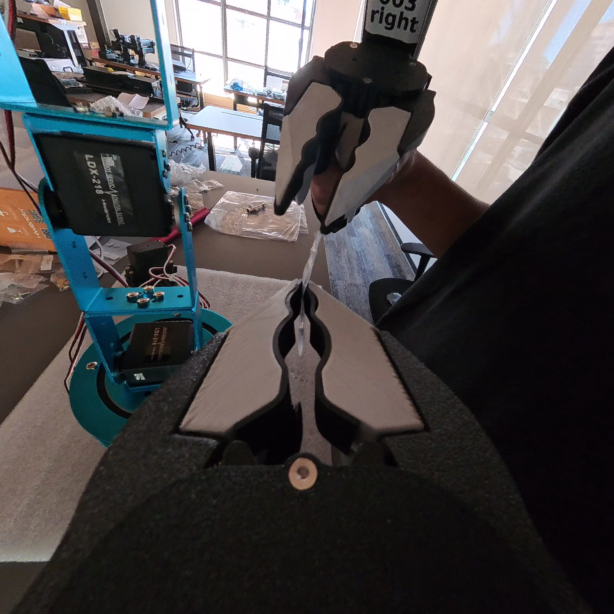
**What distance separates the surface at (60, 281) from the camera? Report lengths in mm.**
around 326 millimetres

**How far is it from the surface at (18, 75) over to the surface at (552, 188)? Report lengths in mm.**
around 311 millimetres

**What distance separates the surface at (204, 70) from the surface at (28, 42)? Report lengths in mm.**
around 2697 millimetres

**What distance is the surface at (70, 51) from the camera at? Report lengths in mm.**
around 3146 millimetres

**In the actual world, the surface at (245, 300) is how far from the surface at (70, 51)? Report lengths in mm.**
around 5031 millimetres

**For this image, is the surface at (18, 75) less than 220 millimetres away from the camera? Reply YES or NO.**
YES

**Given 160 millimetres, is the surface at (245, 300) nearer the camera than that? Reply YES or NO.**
NO

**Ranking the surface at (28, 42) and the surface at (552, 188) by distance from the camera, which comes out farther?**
the surface at (28, 42)

